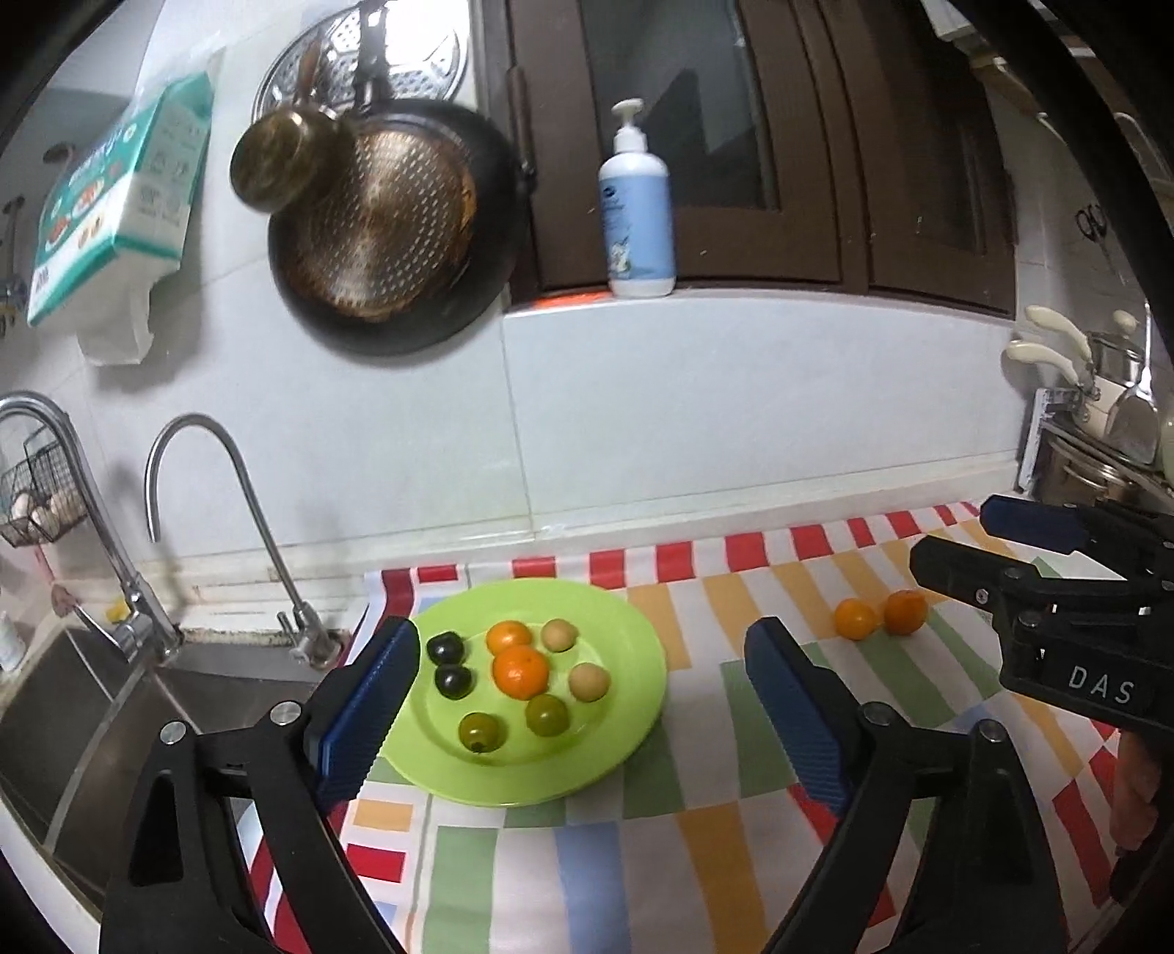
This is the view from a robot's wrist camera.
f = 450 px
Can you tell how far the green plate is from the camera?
234 mm

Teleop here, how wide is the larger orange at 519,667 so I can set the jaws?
39 mm

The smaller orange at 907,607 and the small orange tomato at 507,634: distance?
320 mm

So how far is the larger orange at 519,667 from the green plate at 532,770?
72 mm

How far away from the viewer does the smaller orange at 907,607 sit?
285 mm

